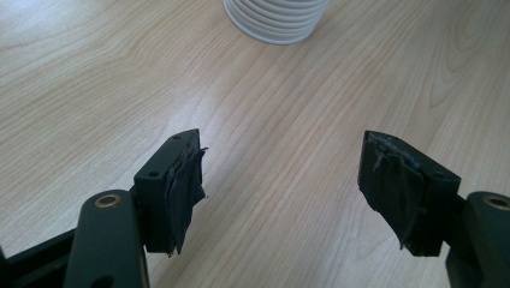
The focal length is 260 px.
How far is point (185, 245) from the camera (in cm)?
12.6
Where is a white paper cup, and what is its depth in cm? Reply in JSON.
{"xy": [278, 21], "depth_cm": 16.3}
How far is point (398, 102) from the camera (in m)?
0.19
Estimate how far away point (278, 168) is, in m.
0.15
